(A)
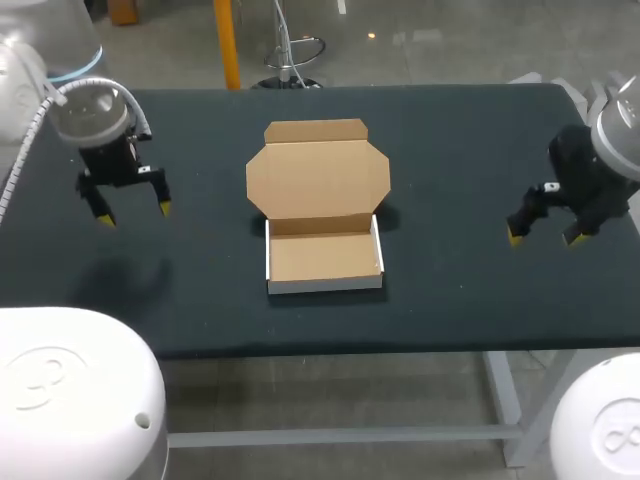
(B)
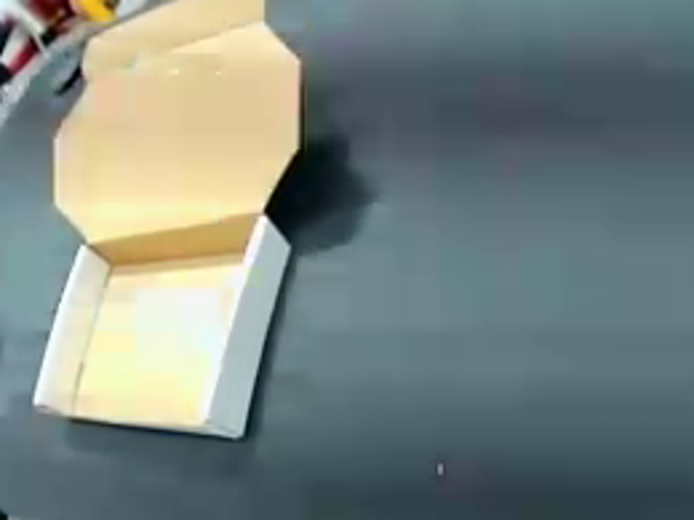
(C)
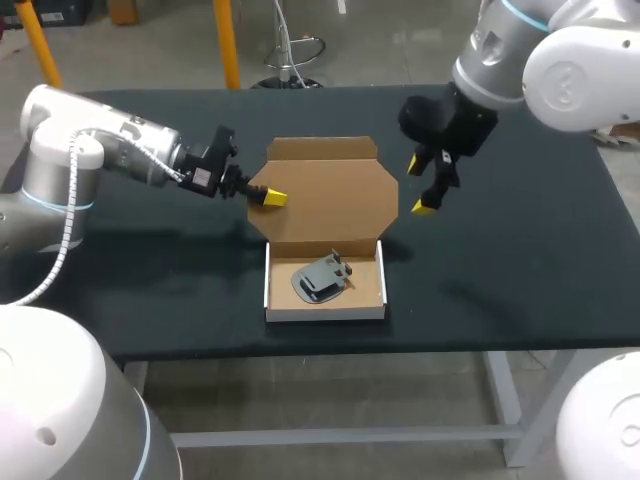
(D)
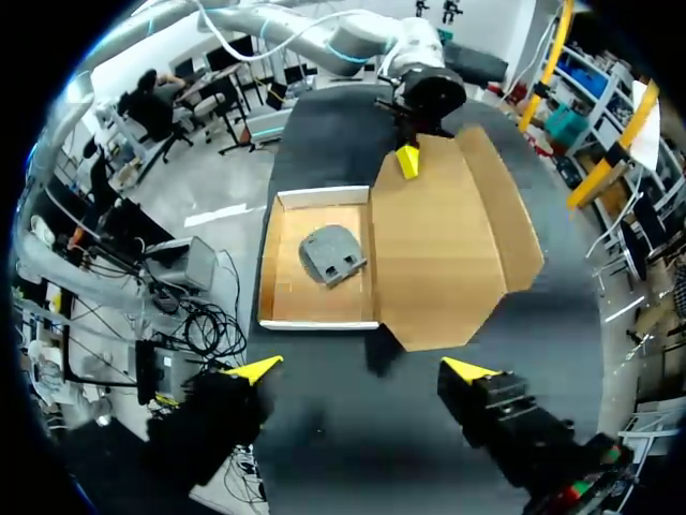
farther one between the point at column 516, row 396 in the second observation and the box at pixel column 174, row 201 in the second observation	box at pixel column 174, row 201 in the second observation
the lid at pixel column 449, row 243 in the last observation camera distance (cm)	19
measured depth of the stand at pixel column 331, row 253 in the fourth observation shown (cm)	30
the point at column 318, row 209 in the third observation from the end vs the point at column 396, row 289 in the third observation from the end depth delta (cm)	6
